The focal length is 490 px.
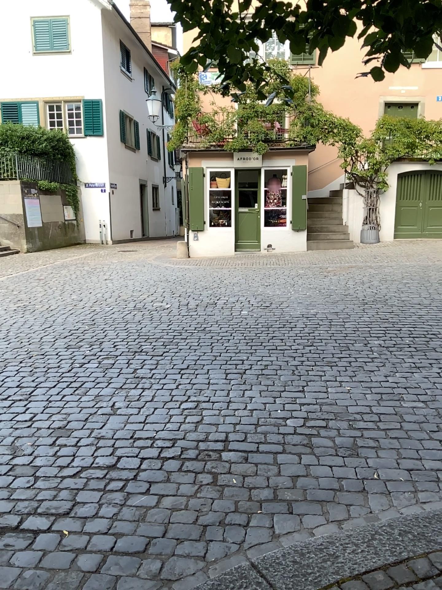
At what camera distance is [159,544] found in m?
2.30

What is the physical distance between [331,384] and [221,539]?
2.12 m

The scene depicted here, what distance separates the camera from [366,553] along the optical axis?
207cm

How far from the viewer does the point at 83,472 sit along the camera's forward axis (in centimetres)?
292

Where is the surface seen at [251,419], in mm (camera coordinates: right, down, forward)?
(213, 926, 3592)

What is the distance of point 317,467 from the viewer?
2941mm

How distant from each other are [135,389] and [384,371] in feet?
7.30

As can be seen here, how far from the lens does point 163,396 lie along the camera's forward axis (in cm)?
403

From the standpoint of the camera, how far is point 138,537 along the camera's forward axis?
2.34m

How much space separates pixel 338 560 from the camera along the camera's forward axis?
2029mm

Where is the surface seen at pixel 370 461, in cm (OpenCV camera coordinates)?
(91, 103, 300)

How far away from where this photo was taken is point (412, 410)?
12.0ft

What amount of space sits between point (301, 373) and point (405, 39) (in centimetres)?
278

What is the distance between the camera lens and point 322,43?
2.74m

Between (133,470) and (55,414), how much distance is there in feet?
3.60

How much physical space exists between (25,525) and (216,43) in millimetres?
2841

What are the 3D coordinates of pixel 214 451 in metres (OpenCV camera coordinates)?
(-0.05, 1.02, 3.15)

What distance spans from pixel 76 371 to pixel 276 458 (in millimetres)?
2402
